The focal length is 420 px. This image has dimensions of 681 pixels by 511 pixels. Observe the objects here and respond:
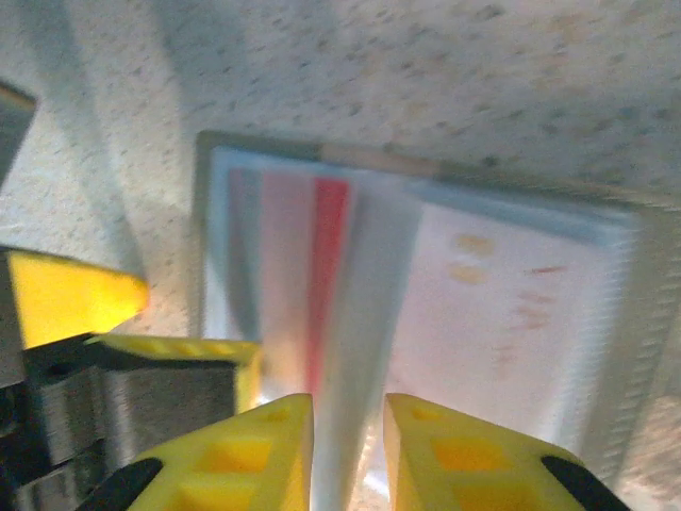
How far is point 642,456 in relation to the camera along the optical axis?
0.092 metres

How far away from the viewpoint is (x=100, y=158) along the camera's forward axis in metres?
0.231

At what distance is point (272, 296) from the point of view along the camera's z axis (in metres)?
0.160

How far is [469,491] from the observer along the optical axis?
5.8 cm

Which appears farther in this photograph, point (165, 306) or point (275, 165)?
point (165, 306)

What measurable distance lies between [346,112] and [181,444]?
0.104 m

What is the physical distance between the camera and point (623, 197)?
0.299 ft

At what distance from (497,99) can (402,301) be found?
58 mm

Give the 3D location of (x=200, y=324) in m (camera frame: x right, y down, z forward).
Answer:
(-0.065, 0.029, 0.190)

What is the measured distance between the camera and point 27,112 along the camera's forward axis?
109mm

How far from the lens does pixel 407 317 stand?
4.55 inches

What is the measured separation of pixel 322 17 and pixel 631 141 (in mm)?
97

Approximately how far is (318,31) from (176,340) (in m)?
0.108

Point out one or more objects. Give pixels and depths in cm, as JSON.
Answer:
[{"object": "raised pale sleeve leaf", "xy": [368, 277], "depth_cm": 12.2}]

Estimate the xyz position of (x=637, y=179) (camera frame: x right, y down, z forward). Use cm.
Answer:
(6.4, -1.7, 8.9)

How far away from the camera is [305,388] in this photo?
0.154m

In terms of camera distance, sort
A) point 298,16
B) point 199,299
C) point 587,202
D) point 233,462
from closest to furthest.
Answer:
1. point 233,462
2. point 587,202
3. point 298,16
4. point 199,299

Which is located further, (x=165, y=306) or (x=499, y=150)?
(x=165, y=306)
